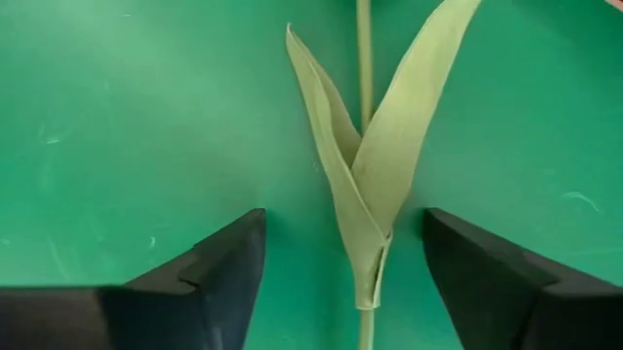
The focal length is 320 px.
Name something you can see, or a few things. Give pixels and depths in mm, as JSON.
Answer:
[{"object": "tulip stem", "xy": [365, 58], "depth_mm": 105}]

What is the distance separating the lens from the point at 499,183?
104mm

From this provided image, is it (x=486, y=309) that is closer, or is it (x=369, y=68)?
(x=486, y=309)

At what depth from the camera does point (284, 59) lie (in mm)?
112

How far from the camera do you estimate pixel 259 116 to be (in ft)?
0.37

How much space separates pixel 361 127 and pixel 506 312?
0.07 metres

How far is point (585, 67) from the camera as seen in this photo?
10.6cm

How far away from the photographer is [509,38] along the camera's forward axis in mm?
109

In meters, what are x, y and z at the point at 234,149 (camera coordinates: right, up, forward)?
(-0.027, 0.008, 0.111)

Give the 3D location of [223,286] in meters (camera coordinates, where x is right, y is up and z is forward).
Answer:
(-0.019, -0.025, 0.069)

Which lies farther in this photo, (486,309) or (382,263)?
(382,263)

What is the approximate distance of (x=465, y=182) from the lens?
0.342 ft

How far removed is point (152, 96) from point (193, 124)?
0.063 ft

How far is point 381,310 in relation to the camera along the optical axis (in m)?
0.10

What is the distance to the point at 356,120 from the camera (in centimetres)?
10.7

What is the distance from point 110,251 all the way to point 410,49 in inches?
4.90
